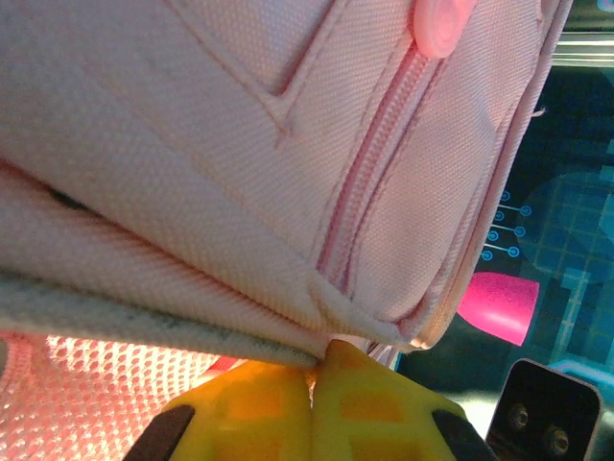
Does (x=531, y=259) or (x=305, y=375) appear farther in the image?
(x=531, y=259)

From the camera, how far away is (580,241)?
608 millimetres

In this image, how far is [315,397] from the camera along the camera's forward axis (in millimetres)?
66

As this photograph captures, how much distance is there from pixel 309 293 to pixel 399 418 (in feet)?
0.10

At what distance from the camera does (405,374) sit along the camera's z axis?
73.6 cm

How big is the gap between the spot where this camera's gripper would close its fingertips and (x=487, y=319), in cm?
45.7

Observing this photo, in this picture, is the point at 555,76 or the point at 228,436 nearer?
the point at 228,436

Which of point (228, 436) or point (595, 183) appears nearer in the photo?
point (228, 436)

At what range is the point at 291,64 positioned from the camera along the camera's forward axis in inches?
2.81

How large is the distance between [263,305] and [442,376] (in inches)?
28.77

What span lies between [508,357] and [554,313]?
108 millimetres

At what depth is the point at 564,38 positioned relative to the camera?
0.60 metres

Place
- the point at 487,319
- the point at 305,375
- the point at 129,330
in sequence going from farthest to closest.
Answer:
the point at 487,319, the point at 305,375, the point at 129,330

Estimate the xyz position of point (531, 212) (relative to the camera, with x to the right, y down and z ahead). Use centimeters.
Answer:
(38.9, -3.0, 64.4)

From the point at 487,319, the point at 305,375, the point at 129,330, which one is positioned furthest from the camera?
the point at 487,319

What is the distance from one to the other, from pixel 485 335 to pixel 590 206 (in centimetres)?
27.6

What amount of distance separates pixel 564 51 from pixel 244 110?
74.6cm

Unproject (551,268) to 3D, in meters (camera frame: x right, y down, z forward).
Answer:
(0.414, 0.065, 0.627)

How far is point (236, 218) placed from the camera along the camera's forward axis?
6.5 cm

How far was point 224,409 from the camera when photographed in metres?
0.06

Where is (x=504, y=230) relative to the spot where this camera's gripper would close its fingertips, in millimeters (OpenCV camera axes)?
(351, -32, 569)

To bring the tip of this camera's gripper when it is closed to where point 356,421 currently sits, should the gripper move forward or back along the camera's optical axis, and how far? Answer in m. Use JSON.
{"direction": "back", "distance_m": 0.034}

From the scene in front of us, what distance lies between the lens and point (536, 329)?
24.94 inches

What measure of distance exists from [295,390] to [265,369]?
10mm

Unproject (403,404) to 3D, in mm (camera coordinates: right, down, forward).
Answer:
(17, 30, 64)

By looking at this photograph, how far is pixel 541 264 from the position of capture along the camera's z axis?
2.080 feet

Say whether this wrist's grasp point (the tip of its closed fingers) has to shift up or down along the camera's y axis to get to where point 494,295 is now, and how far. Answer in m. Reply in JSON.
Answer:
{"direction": "down", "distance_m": 0.049}
